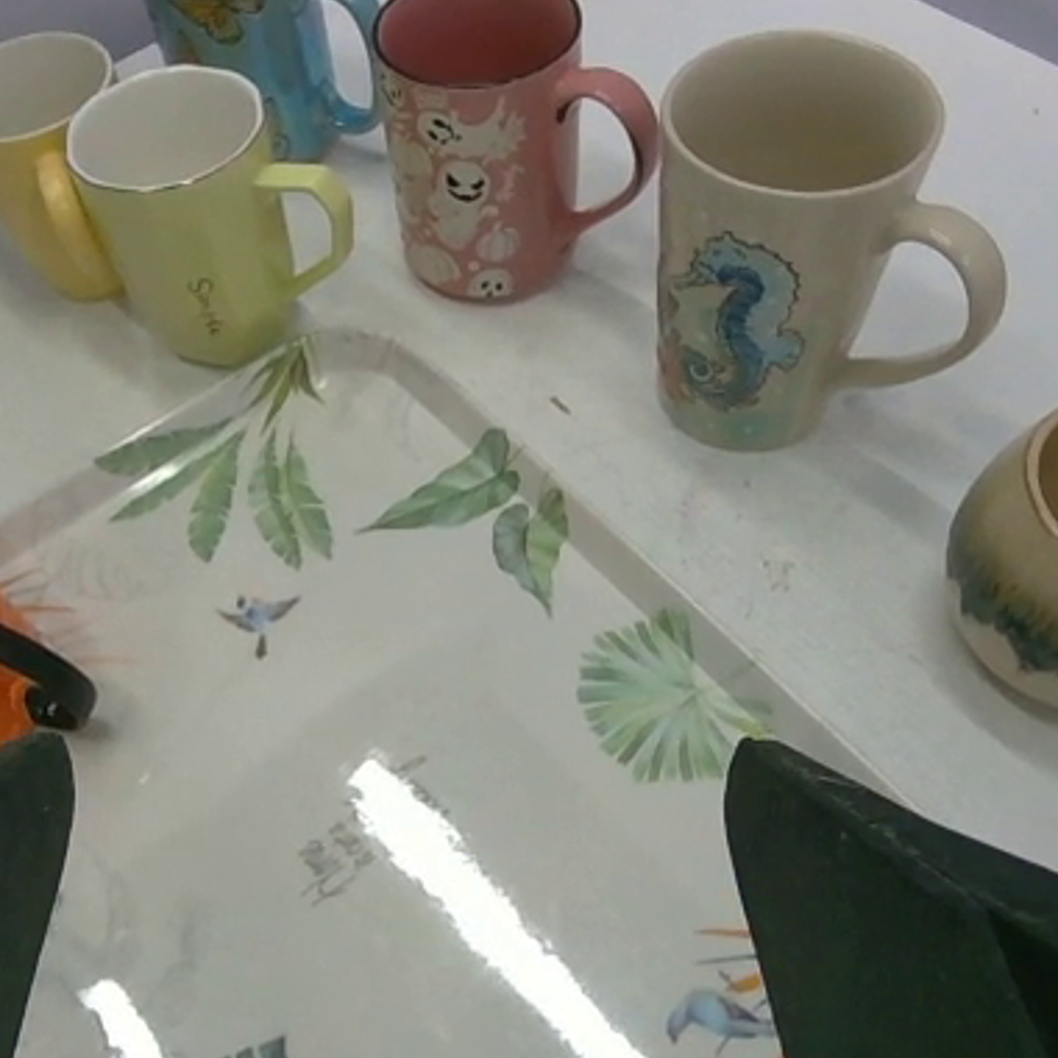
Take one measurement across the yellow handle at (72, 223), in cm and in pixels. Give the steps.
Real span ≈ 6.7 cm
Endpoints: (41, 155), (100, 284)
Span in the image = √((100 − 41)² + (284 − 155)²) = 142 px
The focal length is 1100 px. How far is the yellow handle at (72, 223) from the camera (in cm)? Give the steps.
Distance from the camera = focal length × real span ÷ span in the image = 1100 × 6.7 ÷ 142 = 51.9 cm
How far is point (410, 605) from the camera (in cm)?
44.1
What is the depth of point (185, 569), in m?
0.461
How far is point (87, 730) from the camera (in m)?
0.425
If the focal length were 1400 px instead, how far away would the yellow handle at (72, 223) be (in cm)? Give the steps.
Distance from the camera = focal length × real span ÷ span in the image = 1400 × 6.7 ÷ 142 = 66.1 cm
